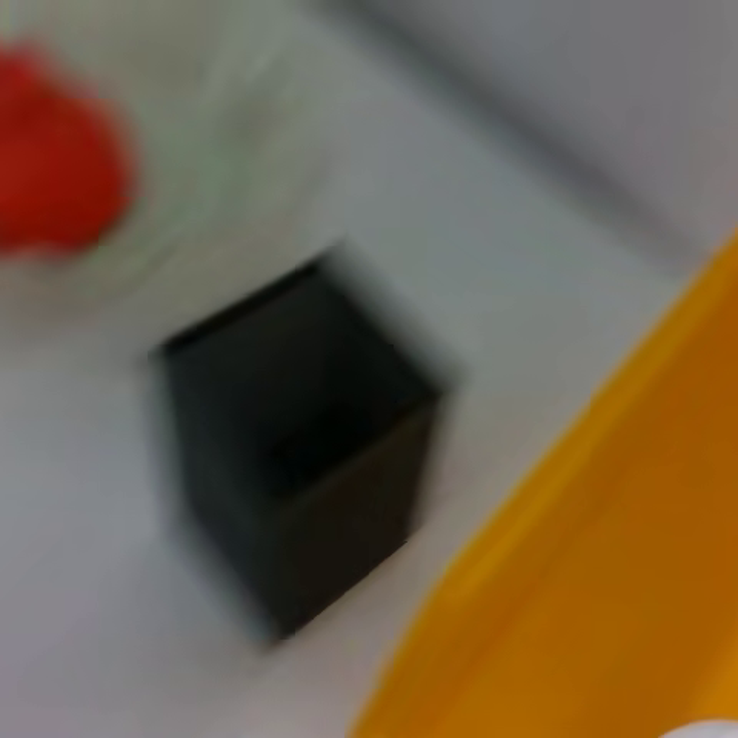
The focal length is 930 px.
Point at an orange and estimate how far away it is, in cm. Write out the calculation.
Position in the image: (53, 169)
Edges: (66, 82), (66, 251)
Apparent size = 251 − 82 = 169 px
Actual size ≈ 7.5 cm
Depth = focal length × actual size / apparent size = 930 × 7.5 / 169 = 41.3 cm
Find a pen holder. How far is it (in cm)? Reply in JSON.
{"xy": [299, 462], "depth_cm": 38.8}
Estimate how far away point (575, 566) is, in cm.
39.7
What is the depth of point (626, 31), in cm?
47.7
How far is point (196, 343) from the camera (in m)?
0.30
